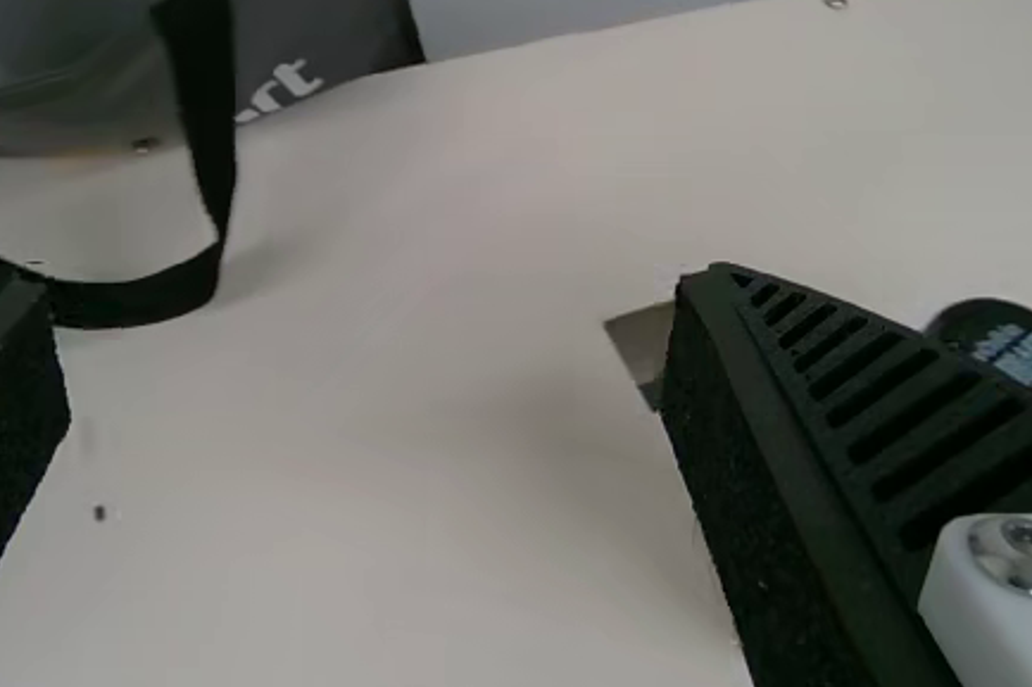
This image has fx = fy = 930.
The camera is 36.2cm above the tabletop.
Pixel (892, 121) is 0.0cm above the tabletop.
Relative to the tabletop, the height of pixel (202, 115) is 14.2cm.
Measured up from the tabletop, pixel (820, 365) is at 27.9cm.
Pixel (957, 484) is 28.8cm above the tabletop.
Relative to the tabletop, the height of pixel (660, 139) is 0.0cm.
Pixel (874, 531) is 28.8cm above the tabletop.
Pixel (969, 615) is 29.7cm above the tabletop.
